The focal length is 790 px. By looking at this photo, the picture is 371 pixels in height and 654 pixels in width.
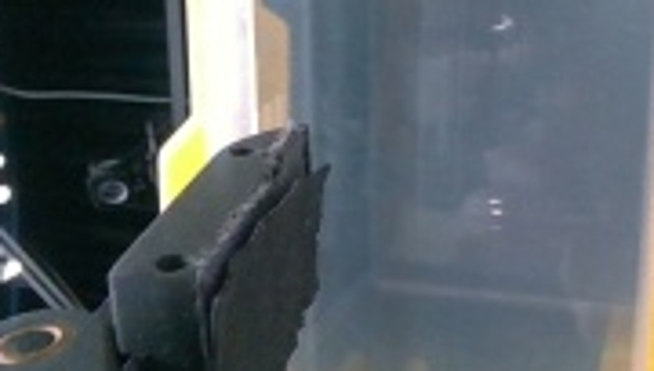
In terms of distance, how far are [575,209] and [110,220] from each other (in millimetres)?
2312

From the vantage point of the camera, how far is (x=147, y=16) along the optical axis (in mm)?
2194

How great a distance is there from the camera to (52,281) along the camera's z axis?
1521 millimetres

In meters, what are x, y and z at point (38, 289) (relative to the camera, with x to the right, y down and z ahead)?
(-0.492, 0.177, 1.526)

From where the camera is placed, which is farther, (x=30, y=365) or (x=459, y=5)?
(x=459, y=5)

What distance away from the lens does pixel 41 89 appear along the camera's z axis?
238.1cm

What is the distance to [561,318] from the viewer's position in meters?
0.153

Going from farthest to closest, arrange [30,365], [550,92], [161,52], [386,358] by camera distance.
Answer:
[161,52]
[386,358]
[550,92]
[30,365]

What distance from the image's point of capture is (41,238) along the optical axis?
2.478 meters

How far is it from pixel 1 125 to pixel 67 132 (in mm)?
221

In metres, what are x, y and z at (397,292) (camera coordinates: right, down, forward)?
(0.015, 0.022, 0.163)

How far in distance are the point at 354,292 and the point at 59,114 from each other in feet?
7.625

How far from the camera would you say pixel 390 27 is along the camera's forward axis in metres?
0.151

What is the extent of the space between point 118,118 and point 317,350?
2.195m

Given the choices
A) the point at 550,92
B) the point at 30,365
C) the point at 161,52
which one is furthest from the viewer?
the point at 161,52

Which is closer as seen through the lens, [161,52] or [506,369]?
[506,369]

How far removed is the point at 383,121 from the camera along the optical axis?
157mm

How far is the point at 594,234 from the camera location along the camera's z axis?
14.7 cm

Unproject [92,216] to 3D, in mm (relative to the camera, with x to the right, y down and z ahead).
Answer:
(-635, 80, 2392)

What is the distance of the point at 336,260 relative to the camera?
0.543 ft

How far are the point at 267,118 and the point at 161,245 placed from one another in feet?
0.251

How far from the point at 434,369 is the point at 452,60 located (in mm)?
63
